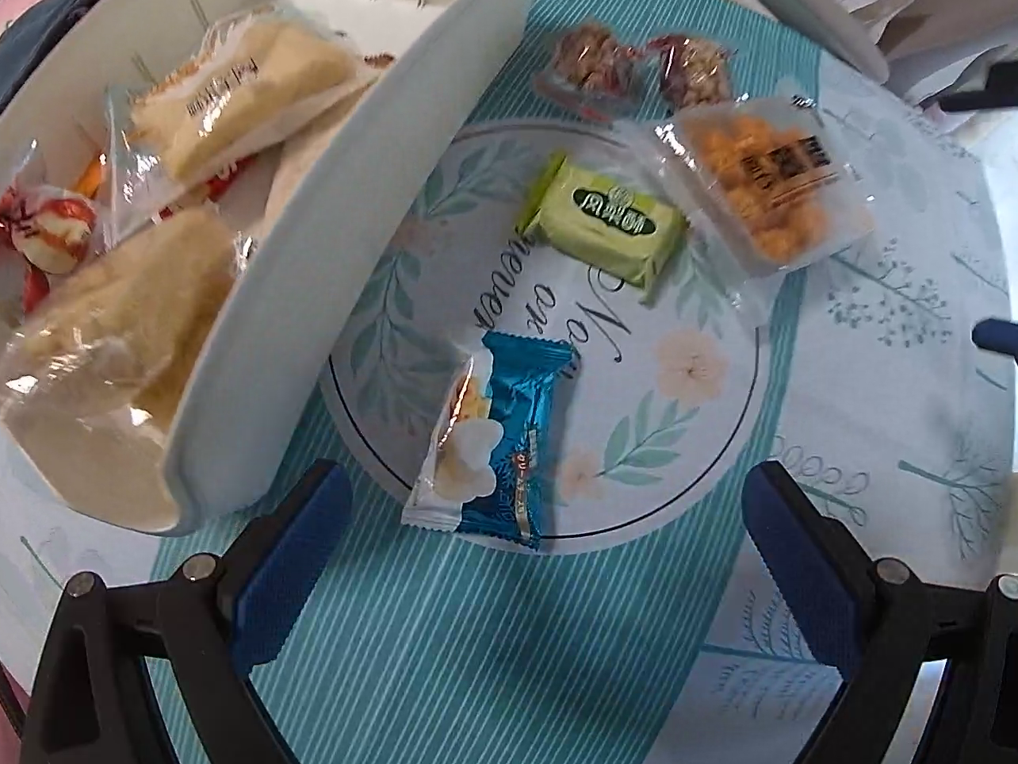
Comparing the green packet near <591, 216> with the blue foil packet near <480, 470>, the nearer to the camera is the blue foil packet.
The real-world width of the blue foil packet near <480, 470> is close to 4.0 cm.
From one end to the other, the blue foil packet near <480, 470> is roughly 7.6 cm.
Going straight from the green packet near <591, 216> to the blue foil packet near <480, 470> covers 11.3 cm.
